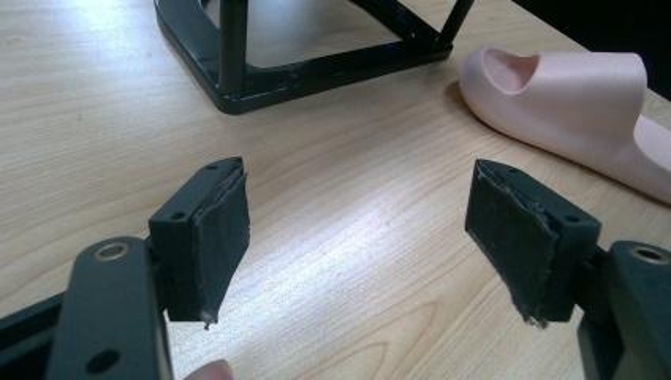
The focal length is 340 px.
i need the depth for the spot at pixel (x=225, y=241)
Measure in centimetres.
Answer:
8.7 centimeters
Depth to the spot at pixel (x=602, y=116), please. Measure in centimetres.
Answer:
27.6 centimeters
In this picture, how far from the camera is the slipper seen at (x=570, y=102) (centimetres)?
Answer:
27.9 centimeters
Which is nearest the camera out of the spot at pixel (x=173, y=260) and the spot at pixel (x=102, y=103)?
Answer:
the spot at pixel (x=173, y=260)
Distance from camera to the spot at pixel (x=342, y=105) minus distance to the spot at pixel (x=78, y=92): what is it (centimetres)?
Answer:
5.7 centimeters
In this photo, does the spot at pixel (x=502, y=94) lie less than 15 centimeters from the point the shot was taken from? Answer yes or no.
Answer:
no
